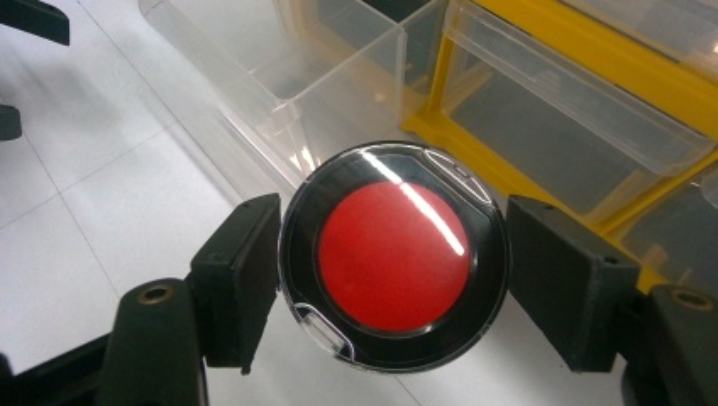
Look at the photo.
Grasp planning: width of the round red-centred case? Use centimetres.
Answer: 5.1
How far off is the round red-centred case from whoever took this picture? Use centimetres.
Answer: 8.2
